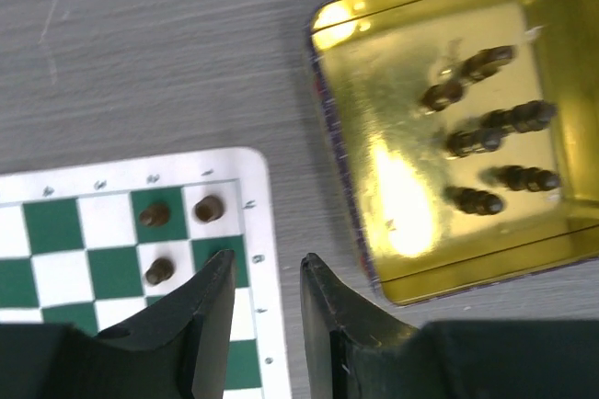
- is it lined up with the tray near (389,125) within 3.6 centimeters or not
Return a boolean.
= False
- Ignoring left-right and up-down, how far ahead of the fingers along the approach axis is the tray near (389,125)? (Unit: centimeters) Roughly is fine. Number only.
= 13
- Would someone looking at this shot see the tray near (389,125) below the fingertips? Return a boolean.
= False
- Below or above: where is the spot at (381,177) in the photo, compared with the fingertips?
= Above
